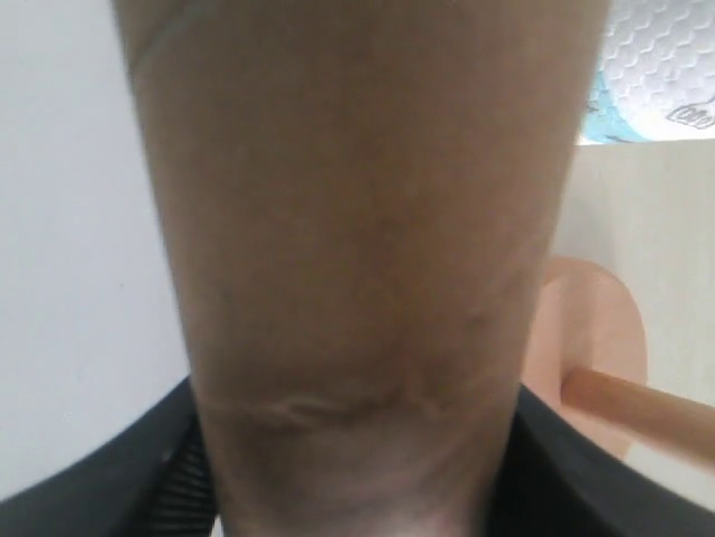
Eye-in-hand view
Q1. Is the spot at pixel (41,159) further back in the scene than the spot at pixel (279,463)? True or false?
A1. true

Q2. How far away does the spot at pixel (296,282) sit from the point where this was shot? (Unit: centimeters) No need to be exact.
A2. 6 cm

Q3. How far is the spot at pixel (687,125) away from the spot at pixel (296,282)? (Unit: centimeters) No need to be exact.
A3. 17 cm

Q4. Could you tell me how far apart the spot at pixel (279,463) and the spot at pixel (583,159) really are? (Unit: centimeters) No need to be exact.
A4. 28 cm

Q5. How far back from the lens is the spot at pixel (687,125)? (Unit: centimeters) No need to be exact.
A5. 18 cm

Q6. Can you tell if the spot at pixel (583,159) is closer to the camera than the spot at pixel (659,107)? True or false?
A6. false

Q7. For the log: distance between the spot at pixel (705,60) and the spot at pixel (41,159)? (Unit: centimeters) No need to be exact.
A7. 19 cm

Q8. What depth would a depth sensor at the camera report for the spot at pixel (705,60)? (Unit: centimeters) No need to be exact.
A8. 16 cm

